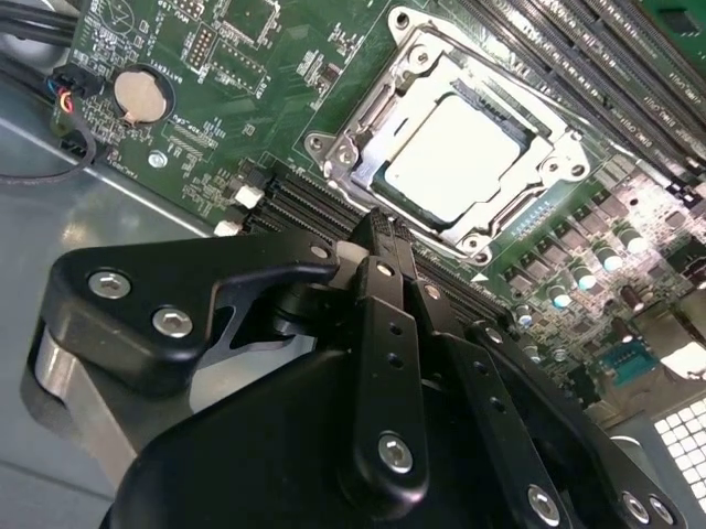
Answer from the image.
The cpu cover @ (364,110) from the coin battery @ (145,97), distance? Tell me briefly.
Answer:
It comes to 8.5 centimetres.
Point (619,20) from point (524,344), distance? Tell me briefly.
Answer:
It comes to 15.8 centimetres.
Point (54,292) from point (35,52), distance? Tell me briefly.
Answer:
It comes to 16.9 centimetres.
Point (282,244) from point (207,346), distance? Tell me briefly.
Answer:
It comes to 4.0 centimetres.
